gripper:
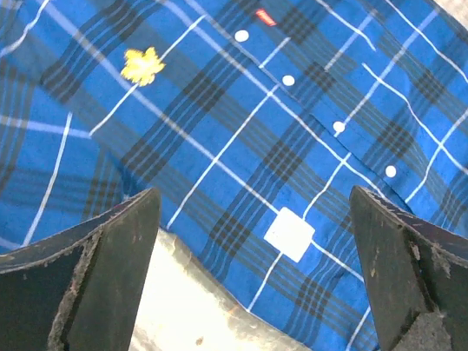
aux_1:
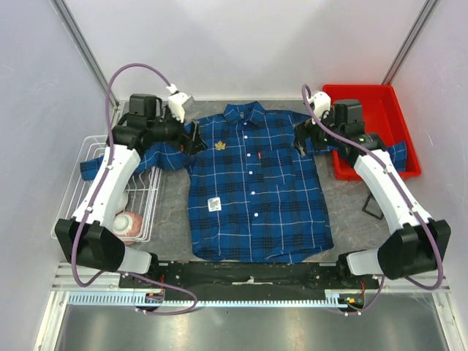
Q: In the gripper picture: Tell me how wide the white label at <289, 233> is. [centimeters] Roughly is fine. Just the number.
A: 5
